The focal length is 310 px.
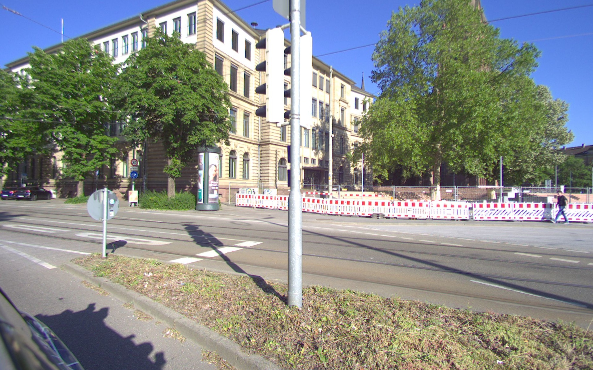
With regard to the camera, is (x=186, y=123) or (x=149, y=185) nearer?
(x=186, y=123)

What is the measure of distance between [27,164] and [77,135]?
22155 mm

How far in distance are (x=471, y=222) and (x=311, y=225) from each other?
9.18 metres

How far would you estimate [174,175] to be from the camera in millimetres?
22665

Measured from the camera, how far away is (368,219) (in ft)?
58.8

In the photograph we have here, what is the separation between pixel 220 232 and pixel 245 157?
27650 mm

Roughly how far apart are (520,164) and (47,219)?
45900 mm

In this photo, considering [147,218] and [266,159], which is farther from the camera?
[266,159]

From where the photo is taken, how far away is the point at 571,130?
117ft

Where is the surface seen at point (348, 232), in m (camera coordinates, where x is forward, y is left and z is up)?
(11.62, -2.14, -1.77)

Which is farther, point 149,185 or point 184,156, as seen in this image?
point 149,185

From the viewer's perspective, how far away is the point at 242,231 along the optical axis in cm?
1115

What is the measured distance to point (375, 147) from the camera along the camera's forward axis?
1187 inches

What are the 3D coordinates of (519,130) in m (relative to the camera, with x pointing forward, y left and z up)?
(27.73, -20.47, 4.70)

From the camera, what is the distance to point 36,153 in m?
35.8

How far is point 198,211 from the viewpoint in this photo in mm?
21367

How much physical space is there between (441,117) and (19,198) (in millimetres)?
44583

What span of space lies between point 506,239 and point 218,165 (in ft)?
57.3

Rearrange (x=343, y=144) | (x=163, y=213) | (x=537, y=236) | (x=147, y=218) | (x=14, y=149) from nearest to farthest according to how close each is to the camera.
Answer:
1. (x=537, y=236)
2. (x=147, y=218)
3. (x=163, y=213)
4. (x=14, y=149)
5. (x=343, y=144)

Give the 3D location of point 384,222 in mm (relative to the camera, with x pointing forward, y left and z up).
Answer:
(15438, -4618, -1874)

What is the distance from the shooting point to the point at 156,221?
14306mm

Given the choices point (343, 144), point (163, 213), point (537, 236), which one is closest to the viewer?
point (537, 236)

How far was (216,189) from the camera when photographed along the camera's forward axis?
2180 cm
